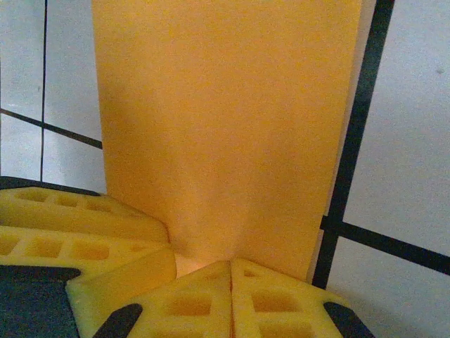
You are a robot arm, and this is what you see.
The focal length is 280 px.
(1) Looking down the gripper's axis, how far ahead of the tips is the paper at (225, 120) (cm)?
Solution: 2.2
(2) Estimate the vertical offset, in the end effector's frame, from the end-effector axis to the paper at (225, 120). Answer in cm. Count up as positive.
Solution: 4.7
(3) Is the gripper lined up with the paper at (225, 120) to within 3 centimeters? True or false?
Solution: False.
